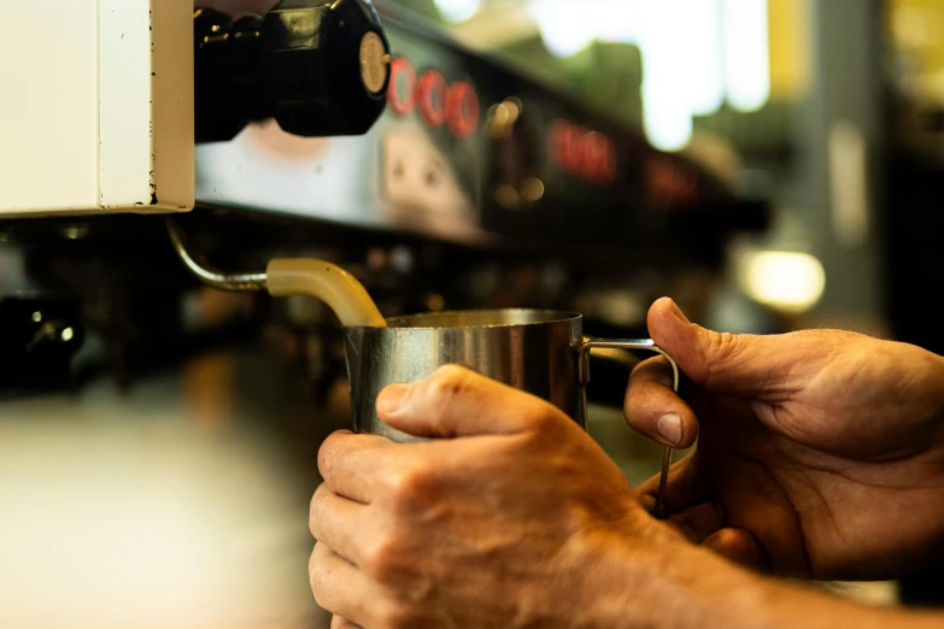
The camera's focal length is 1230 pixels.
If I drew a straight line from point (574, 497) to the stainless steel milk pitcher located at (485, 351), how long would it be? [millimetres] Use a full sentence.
Measured point to point, point (574, 497) and the stainless steel milk pitcher located at (485, 351) are 64 millimetres apart.
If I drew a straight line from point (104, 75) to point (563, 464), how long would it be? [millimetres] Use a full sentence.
Measured point to point, point (104, 75) and point (563, 464) are 243 millimetres apart.
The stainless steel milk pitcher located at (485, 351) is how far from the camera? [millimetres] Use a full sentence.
The camera is separated from the stainless steel milk pitcher located at (485, 351) by 463 millimetres.
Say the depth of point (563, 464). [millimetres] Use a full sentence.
From where the picture was taken, point (563, 464) is about 451 millimetres away.
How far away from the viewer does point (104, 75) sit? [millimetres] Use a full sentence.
In this image, the depth of point (104, 75) is roughly 501 millimetres.
